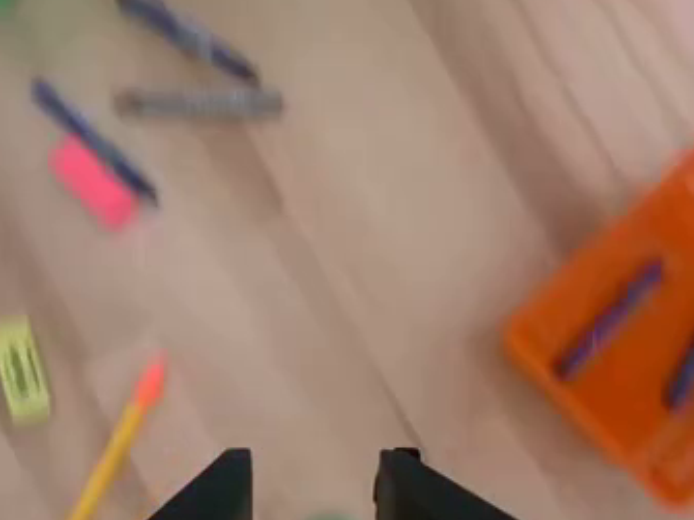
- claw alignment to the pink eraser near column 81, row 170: 10 cm left, then 3 cm up
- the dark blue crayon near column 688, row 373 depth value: 34 cm
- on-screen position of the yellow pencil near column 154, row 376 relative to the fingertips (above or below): above
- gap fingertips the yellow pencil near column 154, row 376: 24 cm
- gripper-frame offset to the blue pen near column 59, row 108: 12 cm left, then 6 cm up, then 28 cm forward
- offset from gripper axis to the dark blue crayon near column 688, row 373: 21 cm right, then 7 cm down
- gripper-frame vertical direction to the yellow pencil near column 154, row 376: down
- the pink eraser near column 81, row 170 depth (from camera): 35 cm
